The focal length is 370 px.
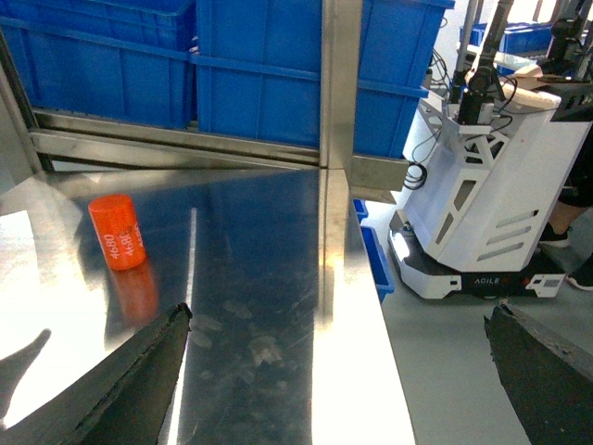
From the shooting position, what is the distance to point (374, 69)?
730 millimetres

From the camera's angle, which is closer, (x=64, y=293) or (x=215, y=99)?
(x=64, y=293)

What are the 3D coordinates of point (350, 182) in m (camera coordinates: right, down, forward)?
(0.102, -0.100, 0.773)

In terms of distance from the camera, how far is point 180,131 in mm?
756

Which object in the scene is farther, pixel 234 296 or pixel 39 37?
pixel 39 37

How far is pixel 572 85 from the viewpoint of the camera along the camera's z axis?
50.14 inches

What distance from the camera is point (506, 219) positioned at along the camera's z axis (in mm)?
1407

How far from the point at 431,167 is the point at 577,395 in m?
1.64

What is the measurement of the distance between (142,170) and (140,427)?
741 mm

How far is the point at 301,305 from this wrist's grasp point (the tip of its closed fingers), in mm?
310

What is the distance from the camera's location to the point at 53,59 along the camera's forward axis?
0.78m

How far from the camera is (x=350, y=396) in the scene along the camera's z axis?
30.9cm

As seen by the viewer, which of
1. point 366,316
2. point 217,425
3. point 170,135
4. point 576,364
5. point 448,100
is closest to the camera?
point 576,364

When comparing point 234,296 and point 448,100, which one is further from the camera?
point 448,100

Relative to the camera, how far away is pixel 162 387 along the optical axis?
0.09 meters

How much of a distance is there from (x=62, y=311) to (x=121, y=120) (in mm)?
581

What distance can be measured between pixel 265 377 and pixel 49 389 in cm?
18.1

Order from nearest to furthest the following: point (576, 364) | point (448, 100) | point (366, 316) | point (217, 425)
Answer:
point (576, 364) → point (217, 425) → point (366, 316) → point (448, 100)

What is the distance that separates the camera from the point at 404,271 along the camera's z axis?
5.258 ft

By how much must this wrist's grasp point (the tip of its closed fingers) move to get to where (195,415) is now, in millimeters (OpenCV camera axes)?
(-93, 124, 191)

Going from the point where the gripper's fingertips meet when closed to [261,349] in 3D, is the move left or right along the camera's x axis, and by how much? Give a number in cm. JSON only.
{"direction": "left", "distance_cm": 4.7}

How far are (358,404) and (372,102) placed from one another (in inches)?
24.58

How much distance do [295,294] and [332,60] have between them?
0.44 m

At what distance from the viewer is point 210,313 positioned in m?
0.39

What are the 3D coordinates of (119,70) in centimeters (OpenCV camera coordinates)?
(-38.9, -34.0, 78.4)

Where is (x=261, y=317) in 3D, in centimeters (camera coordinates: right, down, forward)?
(-4.2, 9.2, 38.9)

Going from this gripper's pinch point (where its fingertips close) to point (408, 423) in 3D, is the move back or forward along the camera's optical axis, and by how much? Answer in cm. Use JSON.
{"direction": "forward", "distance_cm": 18.7}
